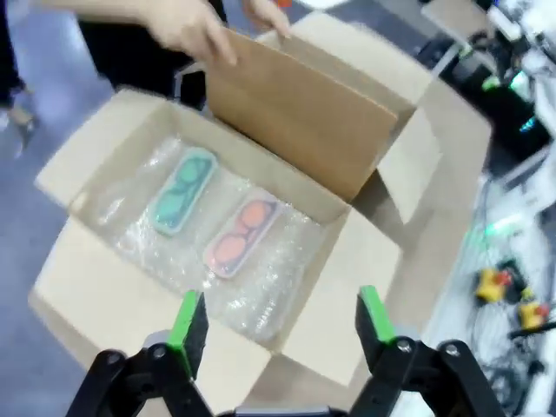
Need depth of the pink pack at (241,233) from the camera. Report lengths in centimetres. 53.6 cm
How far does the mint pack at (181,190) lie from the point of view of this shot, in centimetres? 51.1 cm
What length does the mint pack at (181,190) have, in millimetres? 161 mm
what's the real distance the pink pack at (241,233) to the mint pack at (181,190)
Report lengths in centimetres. 12.5 cm
